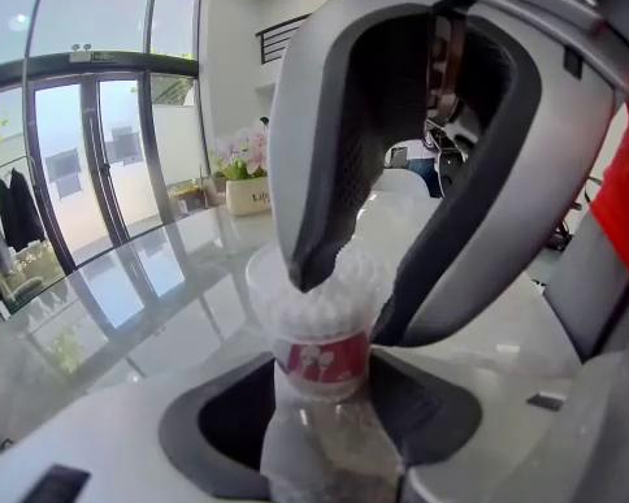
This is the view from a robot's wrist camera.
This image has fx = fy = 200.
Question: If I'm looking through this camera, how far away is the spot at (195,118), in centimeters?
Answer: 243.3 centimeters

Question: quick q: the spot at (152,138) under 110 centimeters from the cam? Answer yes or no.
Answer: No

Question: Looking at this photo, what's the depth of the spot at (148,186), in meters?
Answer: 2.088 meters

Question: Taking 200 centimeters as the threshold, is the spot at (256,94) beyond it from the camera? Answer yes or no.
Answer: Yes

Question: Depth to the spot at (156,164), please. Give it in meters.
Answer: 2.095 meters

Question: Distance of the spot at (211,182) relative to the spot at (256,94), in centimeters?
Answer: 208.8 centimeters

